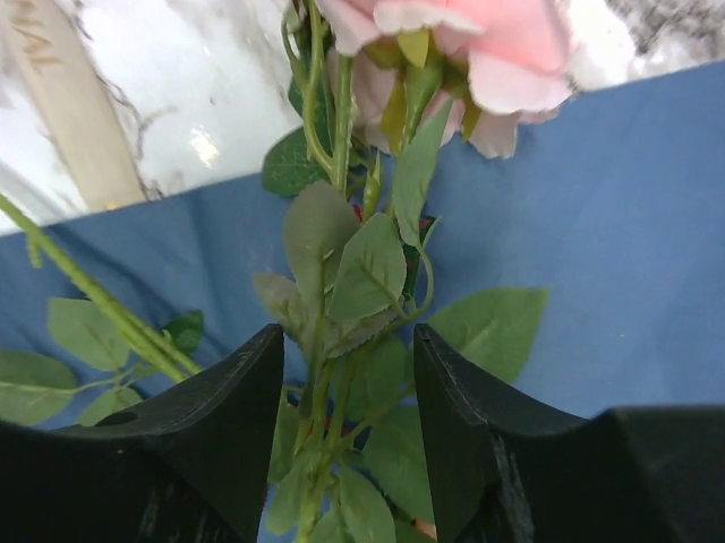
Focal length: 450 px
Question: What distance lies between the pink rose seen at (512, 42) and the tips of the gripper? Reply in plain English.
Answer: 9.6 cm in a straight line.

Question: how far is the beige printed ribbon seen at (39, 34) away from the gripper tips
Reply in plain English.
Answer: I estimate 17.3 cm.

